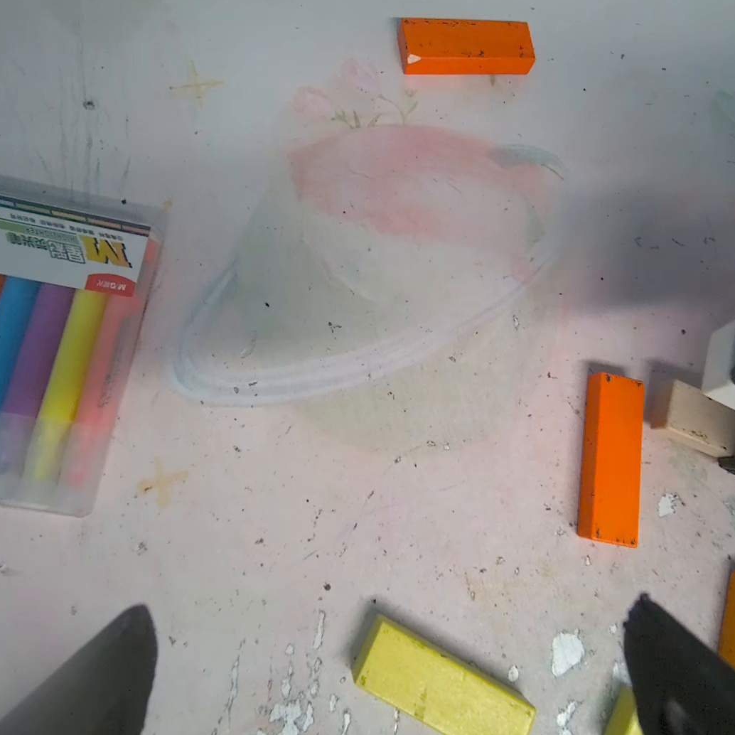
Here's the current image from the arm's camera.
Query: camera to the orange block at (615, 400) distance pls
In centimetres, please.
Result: I'd estimate 27.8cm.
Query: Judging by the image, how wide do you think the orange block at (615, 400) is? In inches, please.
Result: Just about 1.3in.
